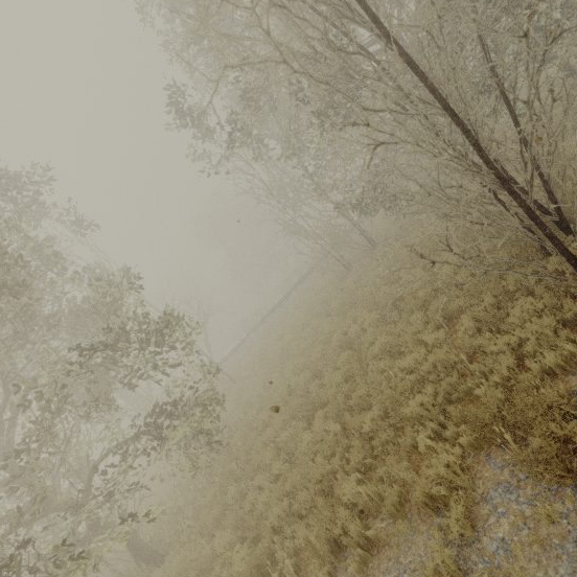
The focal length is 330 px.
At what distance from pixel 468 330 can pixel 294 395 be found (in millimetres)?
7298

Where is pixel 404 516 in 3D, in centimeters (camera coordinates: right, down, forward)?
(172, 341, 505)

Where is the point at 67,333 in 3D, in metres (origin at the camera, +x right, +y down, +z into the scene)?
(-7.19, 1.49, 10.64)

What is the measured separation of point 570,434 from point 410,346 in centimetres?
448

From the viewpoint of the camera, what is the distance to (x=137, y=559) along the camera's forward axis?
1105 centimetres

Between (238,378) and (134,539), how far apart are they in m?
11.1

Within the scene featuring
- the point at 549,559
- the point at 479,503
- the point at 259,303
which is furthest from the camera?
the point at 259,303

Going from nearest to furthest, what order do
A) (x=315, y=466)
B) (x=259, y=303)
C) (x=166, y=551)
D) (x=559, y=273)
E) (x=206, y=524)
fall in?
1. (x=559, y=273)
2. (x=315, y=466)
3. (x=206, y=524)
4. (x=166, y=551)
5. (x=259, y=303)

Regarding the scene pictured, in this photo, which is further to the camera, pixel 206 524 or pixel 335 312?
pixel 335 312

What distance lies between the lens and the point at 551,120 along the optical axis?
219 inches

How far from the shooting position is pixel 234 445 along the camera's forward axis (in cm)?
1200

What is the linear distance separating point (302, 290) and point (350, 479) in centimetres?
2153

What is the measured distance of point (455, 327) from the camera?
798 centimetres

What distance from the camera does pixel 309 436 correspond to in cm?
832

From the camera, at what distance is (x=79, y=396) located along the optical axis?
13374 millimetres

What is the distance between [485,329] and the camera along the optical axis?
21.7ft

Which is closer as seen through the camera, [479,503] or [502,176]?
[479,503]

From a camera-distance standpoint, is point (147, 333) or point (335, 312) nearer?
point (147, 333)

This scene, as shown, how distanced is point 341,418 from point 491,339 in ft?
13.1

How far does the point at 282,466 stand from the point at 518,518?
5991mm

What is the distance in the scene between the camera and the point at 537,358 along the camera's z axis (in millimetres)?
5168

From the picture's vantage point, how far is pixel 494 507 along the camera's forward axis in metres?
4.19

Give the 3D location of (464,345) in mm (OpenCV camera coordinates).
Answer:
(3486, 1139, 6755)
